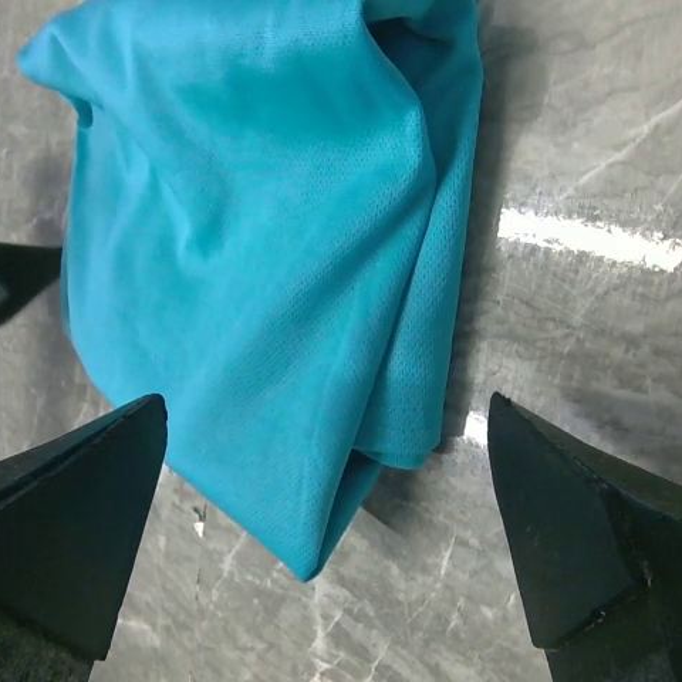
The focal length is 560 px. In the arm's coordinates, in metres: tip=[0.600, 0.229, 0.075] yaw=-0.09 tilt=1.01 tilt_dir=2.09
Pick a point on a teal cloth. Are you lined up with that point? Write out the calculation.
Teal cloth: at (267, 216)
Going straight down, the gripper lands at: (391, 391)
Offset right in the image ≈ -0.055 m
Offset up in the image ≈ 0.056 m
Image right, in the arm's axes = (cos(yaw), sin(yaw)) = (cos(-0.09), sin(-0.09)) = (0.996, -0.090)
Image up, in the arm's axes = (-sin(yaw), cos(yaw)) = (0.090, 0.996)
Move = offset right × image right + offset up × image up = -0.055 × (0.996, -0.090) + 0.056 × (0.090, 0.996) = (-0.050, 0.061) m
Target = tip + move = (0.600, 0.229) + (-0.050, 0.061) = (0.550, 0.290) m
Length of the move = √((-0.050)² + 0.061²) = 0.079 m
Lined up (within 0.02 m)? 0.079 ≥ 0.02, so no
